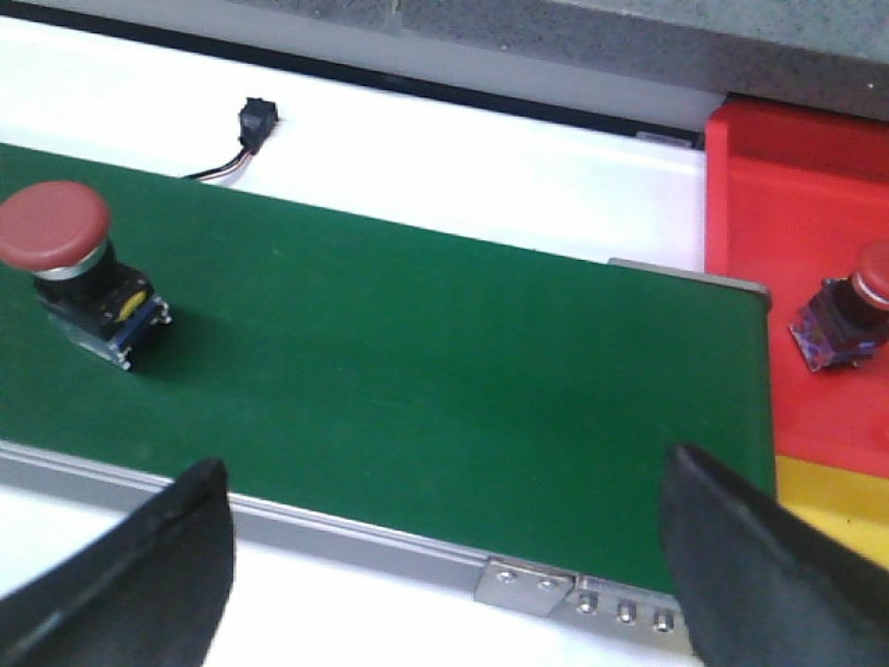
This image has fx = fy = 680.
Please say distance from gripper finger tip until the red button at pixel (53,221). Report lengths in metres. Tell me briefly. It measures 0.18 m.
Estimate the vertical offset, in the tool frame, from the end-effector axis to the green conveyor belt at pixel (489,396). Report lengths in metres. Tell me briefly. Go 0.06 m down.
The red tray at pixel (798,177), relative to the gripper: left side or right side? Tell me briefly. Right, judging by the image.
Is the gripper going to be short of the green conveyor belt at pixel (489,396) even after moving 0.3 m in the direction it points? no
